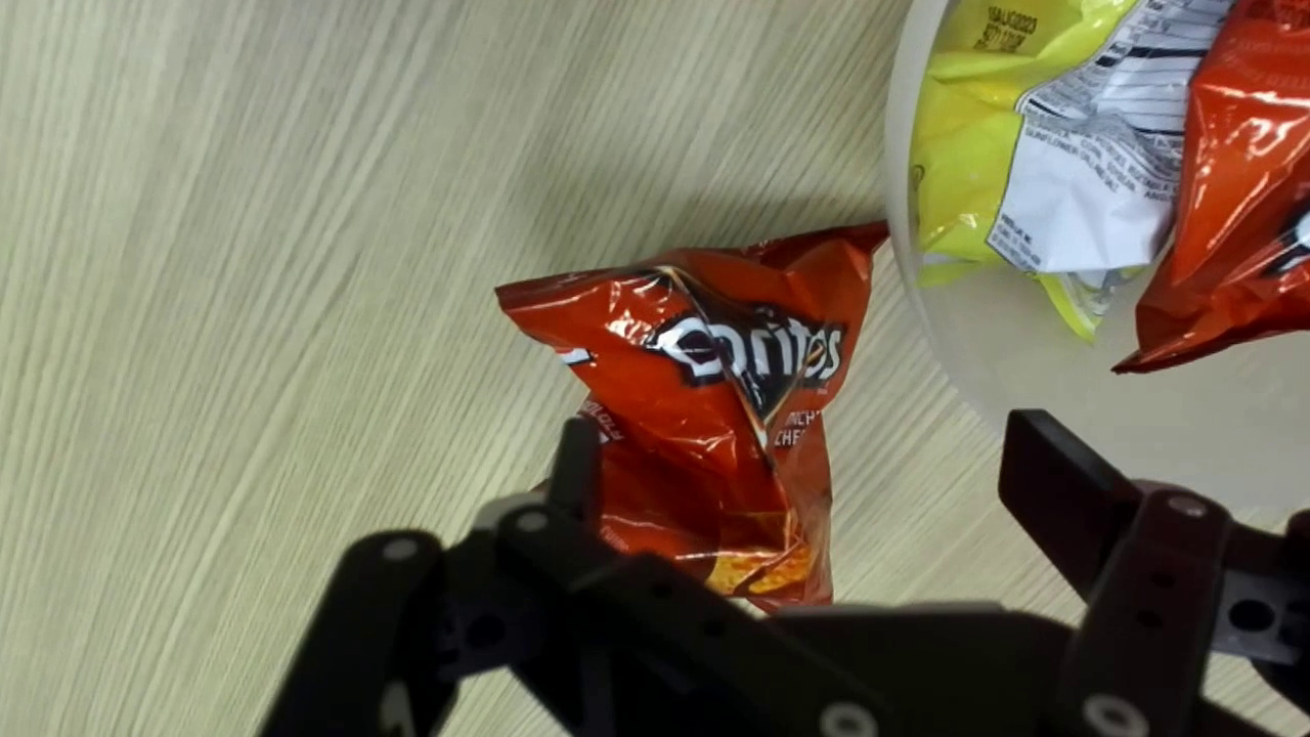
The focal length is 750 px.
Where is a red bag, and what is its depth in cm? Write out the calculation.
Position in the image: (1249, 194)
Endpoints: (1211, 49), (1211, 354)
Apparent span = 354 - 49 = 305 px
Physical span ≈ 7.3 cm
Depth = focal length · physical span / apparent span = 750 · 7.3 / 305 = 18.0 cm
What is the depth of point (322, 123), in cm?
24.6
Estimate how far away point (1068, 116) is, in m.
0.183
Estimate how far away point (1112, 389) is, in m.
0.256
